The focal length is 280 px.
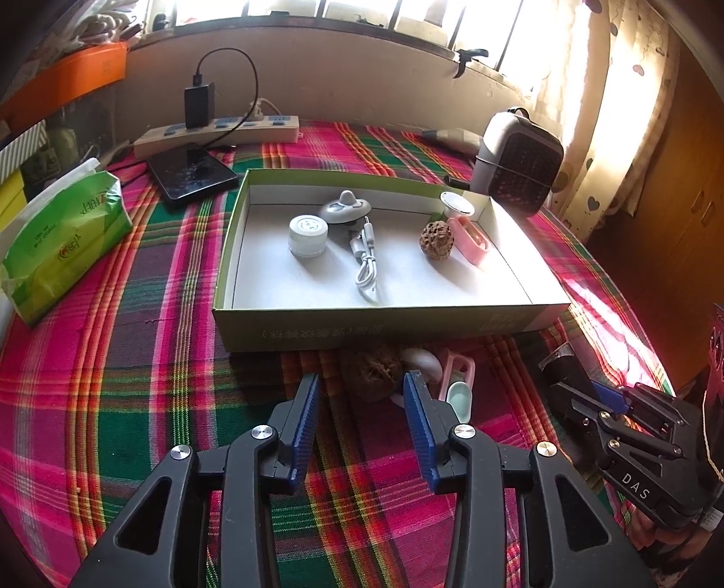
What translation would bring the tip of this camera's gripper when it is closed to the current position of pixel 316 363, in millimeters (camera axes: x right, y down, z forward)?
(-23, -5, 13)

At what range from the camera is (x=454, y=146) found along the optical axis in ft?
1.46

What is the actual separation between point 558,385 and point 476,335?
0.07 m

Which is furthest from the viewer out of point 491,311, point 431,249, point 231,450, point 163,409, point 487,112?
point 487,112

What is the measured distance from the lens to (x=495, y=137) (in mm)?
252

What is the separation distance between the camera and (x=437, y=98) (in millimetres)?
462

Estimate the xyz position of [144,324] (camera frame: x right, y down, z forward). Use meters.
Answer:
(-0.132, 0.011, 0.132)

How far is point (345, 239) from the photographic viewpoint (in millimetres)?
210

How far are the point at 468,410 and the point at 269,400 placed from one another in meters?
0.10

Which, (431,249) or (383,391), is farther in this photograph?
(431,249)

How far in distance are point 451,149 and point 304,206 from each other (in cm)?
38.7

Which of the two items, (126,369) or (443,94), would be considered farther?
(443,94)

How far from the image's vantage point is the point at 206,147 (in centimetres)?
29.3

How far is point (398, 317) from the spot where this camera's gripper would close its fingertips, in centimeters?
3.5

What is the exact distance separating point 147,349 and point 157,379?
21mm

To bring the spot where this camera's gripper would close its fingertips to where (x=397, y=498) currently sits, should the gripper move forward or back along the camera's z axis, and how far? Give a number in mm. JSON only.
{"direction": "back", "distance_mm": 23}

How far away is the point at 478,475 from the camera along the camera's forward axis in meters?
0.06

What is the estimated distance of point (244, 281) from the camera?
0.16m

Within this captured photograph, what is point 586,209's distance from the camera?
0.66m

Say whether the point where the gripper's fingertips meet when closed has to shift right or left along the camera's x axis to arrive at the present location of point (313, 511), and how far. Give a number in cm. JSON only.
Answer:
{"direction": "left", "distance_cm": 2.1}

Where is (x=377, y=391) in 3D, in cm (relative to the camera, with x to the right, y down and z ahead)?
(0.7, 3.9, 12.4)

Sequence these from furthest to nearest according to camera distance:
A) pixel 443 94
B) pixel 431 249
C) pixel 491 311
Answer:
pixel 443 94 > pixel 431 249 > pixel 491 311

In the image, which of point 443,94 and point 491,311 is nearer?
point 491,311

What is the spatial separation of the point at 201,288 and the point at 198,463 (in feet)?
0.40

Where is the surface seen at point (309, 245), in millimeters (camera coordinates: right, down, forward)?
(-35, -41, 181)

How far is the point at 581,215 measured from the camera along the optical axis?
2.250ft

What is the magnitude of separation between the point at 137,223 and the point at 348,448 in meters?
0.25
